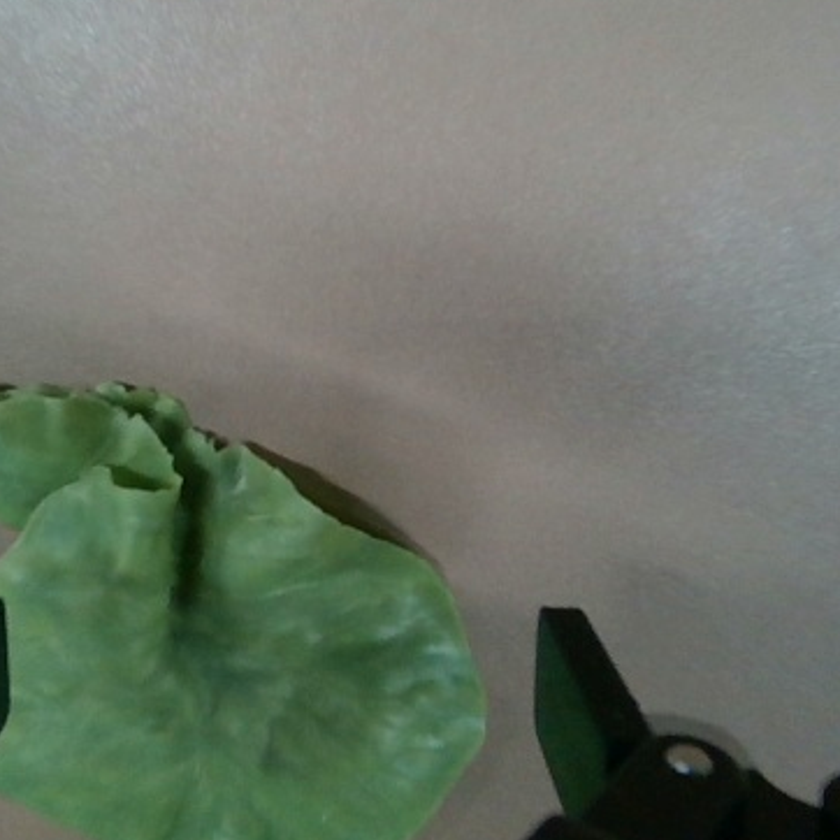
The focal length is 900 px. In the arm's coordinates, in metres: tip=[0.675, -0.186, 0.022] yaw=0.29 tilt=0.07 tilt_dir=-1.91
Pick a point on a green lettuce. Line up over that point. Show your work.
Green lettuce: pixel (247, 681)
Spot straight below the gripper: (282, 606)
Error right in the picture ≈ -0.009 m
Error up in the picture ≈ -0.019 m
Picture right, in the arm's axes = (cos(yaw), sin(yaw)) = (cos(0.29), sin(0.29)) = (0.958, 0.286)
Picture up, in the arm's axes = (-sin(yaw), cos(yaw)) = (-0.286, 0.958)
Move = error right × picture right + error up × picture up = -0.009 × (0.958, 0.286) + (-0.019) × (-0.286, 0.958) = (-0.003, -0.021) m
Goal = tip + move = (0.675, -0.186) + (-0.003, -0.021) = (0.672, -0.207) m
Distance to move = √((-0.003)² + (-0.021)²) = 0.021 m
Lined up before the move (within 0.02 m)? 0.021 ≥ 0.02, so no
